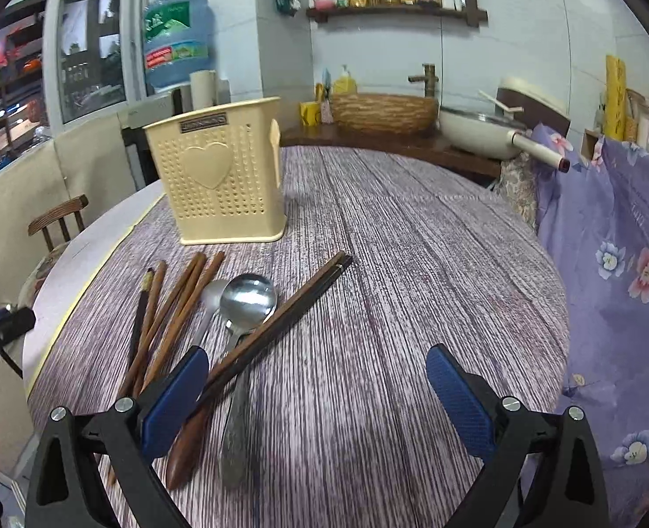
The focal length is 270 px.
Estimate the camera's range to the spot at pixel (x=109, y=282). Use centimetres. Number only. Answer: 25.1
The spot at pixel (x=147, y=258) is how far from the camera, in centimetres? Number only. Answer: 28.8
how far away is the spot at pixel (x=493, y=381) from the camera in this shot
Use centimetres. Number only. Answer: 15.1
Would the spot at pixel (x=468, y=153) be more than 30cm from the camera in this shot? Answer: Yes.
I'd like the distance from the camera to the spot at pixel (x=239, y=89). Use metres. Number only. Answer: 0.842
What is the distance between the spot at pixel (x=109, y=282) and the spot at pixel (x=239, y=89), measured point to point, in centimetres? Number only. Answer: 90.7
